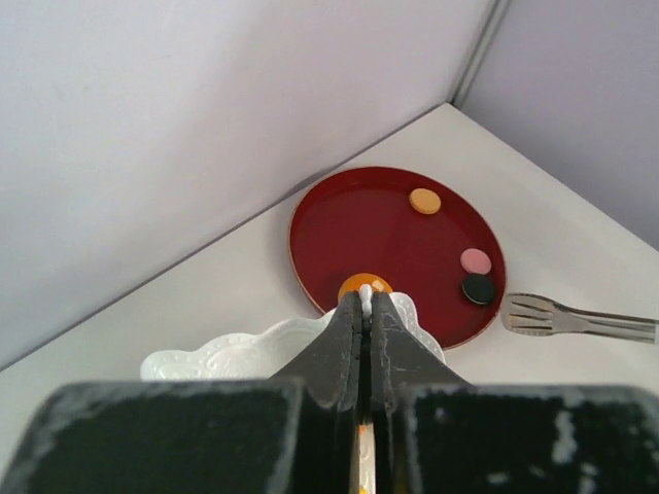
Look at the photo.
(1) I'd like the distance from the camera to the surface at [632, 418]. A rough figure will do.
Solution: approximately 0.03 m
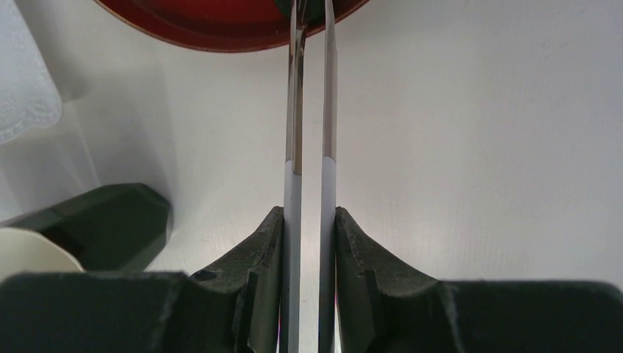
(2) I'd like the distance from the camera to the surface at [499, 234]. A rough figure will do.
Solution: approximately 0.26 m
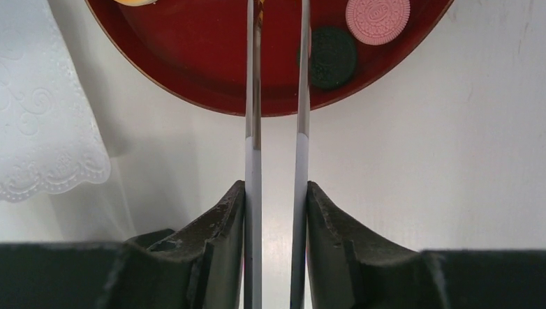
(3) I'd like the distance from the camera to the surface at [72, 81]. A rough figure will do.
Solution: approximately 0.28 m
